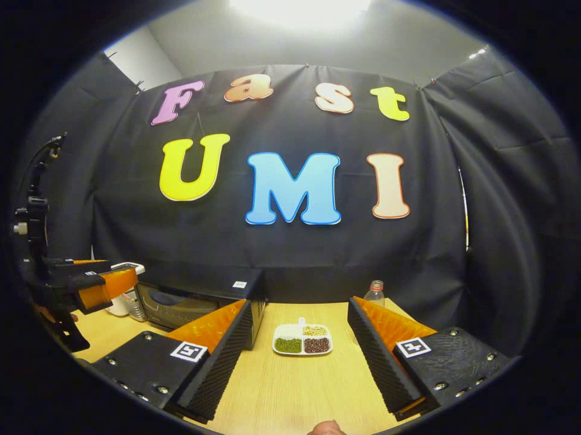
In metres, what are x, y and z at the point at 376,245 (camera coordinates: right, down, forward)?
(0.321, 0.119, 0.673)

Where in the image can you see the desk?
(295, 386)

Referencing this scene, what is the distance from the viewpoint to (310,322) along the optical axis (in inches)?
20.50

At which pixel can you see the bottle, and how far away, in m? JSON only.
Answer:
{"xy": [373, 293], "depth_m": 0.390}

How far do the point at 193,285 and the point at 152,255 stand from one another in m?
0.467

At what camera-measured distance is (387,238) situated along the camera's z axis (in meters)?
0.674

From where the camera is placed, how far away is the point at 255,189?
0.687m

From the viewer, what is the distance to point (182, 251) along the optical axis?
674 mm

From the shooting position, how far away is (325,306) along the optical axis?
2.101ft

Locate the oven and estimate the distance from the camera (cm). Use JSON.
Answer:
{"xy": [192, 302], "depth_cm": 35.5}

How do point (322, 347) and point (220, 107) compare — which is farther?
point (220, 107)

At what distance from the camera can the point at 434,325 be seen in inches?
23.01

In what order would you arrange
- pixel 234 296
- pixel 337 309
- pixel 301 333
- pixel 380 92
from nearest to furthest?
pixel 234 296 < pixel 301 333 < pixel 337 309 < pixel 380 92

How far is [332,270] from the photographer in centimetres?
67.1

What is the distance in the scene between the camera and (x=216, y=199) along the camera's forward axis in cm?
68.7

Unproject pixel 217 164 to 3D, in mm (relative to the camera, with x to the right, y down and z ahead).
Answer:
(-284, -236, 693)

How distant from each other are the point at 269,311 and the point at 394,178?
74.9 cm

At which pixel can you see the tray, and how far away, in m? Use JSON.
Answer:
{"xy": [302, 339], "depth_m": 0.412}

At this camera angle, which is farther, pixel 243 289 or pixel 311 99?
pixel 311 99

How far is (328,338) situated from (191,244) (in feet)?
1.970

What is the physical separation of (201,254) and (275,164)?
47.7cm
